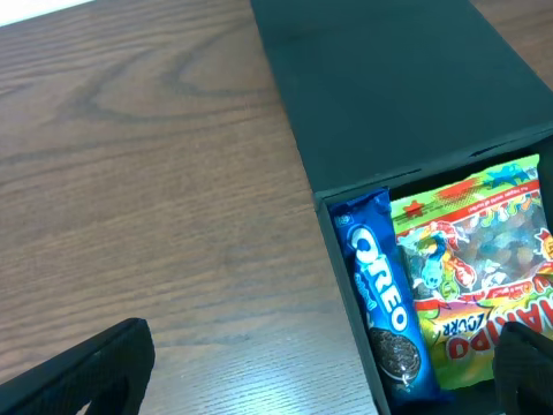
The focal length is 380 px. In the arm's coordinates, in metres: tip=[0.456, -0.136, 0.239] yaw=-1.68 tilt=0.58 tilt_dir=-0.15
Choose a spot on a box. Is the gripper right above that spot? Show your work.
Box: at (418, 103)
Spot straight below the gripper: (310, 279)
Error right in the image ≈ 0.083 m
Error up in the image ≈ 0.142 m
Image right, in the arm's axes = (cos(yaw), sin(yaw)) = (cos(-1.68), sin(-1.68)) = (-0.109, -0.994)
Image up, in the arm's axes = (-sin(yaw), cos(yaw)) = (0.994, -0.109)
Move = error right * image right + error up * image up = 0.083 * (-0.109, -0.994) + 0.142 * (0.994, -0.109) = (0.132, -0.098) m
Target = tip + move = (0.456, -0.136) + (0.132, -0.098) = (0.588, -0.234) m
Distance to move = sqrt(0.132^2 + (-0.098)^2) = 0.164 m
Lined up (within 0.02 m)? 0.164 >= 0.02, so no
